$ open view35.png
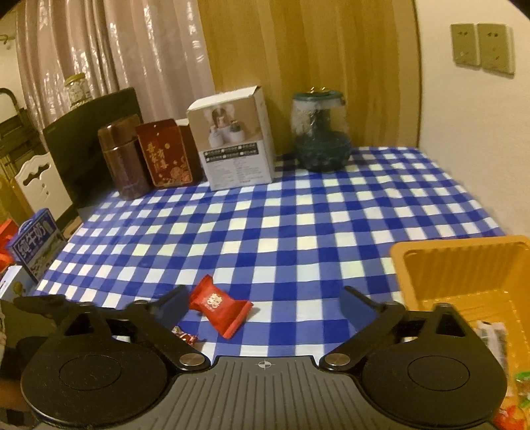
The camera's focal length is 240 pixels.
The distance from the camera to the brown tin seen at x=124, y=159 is 492 mm.
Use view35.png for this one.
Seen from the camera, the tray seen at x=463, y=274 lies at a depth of 202 mm.
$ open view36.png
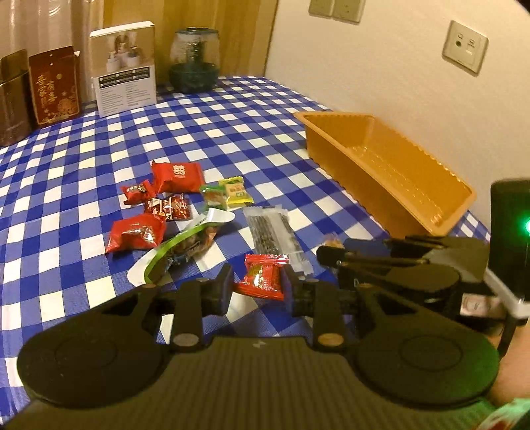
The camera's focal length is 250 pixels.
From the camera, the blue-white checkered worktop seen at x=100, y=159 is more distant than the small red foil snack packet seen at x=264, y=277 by 169 mm.
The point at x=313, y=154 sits 370 mm from the camera.
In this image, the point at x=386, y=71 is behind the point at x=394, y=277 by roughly 301 mm.
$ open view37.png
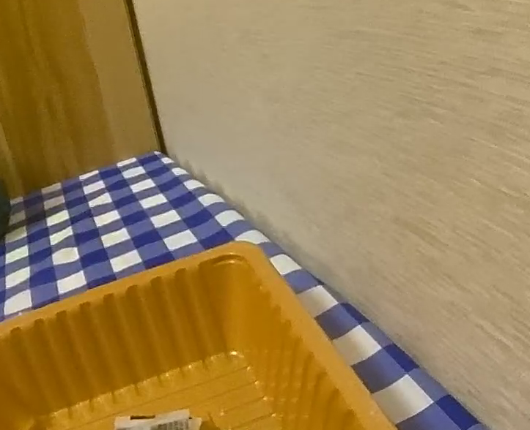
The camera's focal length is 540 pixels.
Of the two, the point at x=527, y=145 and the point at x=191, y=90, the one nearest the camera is the point at x=527, y=145.
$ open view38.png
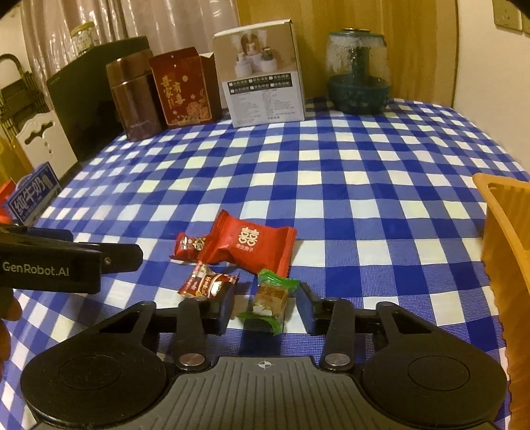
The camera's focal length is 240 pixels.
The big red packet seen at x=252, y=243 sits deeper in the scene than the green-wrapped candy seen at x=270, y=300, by 26 mm.
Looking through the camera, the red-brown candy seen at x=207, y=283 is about 181 mm away.
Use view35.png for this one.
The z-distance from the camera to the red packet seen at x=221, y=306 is 248 mm.
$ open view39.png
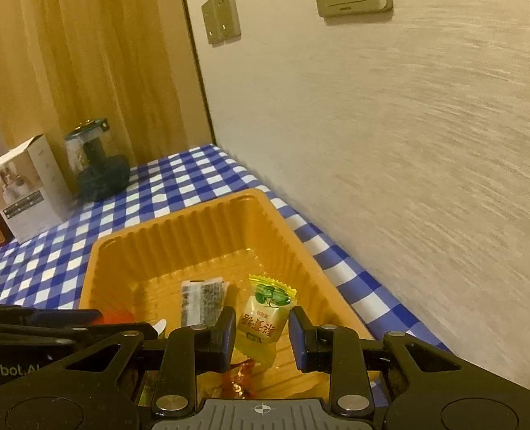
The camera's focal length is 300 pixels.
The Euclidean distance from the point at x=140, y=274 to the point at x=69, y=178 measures 465 mm.
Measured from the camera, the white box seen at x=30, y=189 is 493 mm away.
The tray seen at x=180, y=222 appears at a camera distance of 350 mm.
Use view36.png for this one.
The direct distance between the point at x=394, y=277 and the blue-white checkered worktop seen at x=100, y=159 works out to 386 mm.
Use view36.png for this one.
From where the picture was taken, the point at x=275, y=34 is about 634 mm away.
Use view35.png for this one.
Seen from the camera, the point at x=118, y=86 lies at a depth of 1175 mm.
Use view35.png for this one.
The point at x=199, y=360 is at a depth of 57 mm.
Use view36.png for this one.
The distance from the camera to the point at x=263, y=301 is 199 mm.
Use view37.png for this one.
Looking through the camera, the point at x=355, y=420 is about 213 mm away.
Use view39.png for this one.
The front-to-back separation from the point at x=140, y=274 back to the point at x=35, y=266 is 84 mm.
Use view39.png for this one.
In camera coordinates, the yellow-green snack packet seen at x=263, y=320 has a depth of 135 mm.
